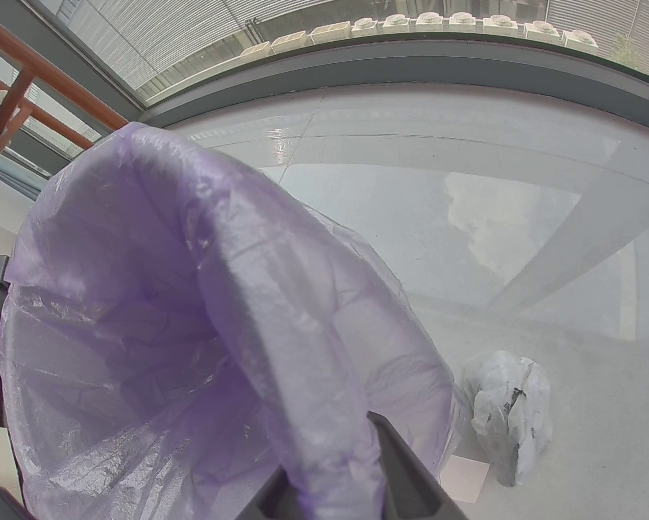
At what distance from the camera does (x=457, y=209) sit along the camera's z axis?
27.7 cm

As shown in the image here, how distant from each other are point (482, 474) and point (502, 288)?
19.2cm

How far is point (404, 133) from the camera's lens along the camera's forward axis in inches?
13.60

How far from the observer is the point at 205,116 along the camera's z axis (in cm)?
61.1

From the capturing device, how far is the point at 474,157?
29.2 cm

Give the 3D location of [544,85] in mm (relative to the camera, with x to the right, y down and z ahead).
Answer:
(319, -275, 267)

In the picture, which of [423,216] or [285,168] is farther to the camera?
[285,168]

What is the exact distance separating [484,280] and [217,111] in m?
0.686

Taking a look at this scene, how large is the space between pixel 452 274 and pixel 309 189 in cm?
22.6

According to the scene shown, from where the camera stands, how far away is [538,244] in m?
0.227

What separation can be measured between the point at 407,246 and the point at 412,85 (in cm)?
29.7

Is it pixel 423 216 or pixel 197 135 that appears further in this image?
pixel 197 135

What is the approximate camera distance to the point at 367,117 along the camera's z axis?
38.3cm

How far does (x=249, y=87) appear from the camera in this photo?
50.7 cm

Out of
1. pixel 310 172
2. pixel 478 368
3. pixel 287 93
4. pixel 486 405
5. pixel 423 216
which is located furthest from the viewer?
pixel 287 93

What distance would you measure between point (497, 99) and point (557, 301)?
0.309m

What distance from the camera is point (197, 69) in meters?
0.573

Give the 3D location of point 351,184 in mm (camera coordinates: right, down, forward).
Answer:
(35, -103, 345)

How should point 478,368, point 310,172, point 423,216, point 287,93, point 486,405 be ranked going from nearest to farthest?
point 486,405 < point 478,368 < point 423,216 < point 310,172 < point 287,93

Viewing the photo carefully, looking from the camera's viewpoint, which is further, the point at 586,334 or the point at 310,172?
the point at 310,172

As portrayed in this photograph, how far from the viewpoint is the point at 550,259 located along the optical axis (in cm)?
21.7

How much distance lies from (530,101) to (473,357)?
38.6 centimetres

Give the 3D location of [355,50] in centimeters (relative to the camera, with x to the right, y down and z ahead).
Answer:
(4.6, -37.8, 39.7)
